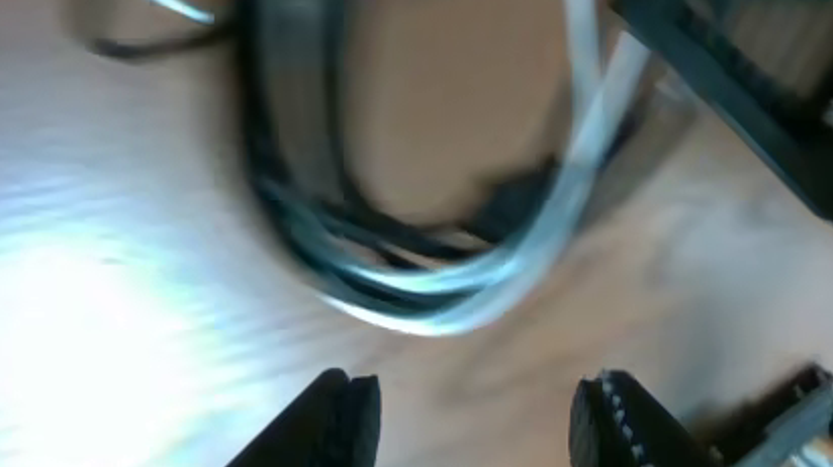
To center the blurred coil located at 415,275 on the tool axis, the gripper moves 2.7 cm left and 9.2 cm down.
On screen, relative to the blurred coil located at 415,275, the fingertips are lower.
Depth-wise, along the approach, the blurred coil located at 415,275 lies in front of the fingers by 16.7 cm.
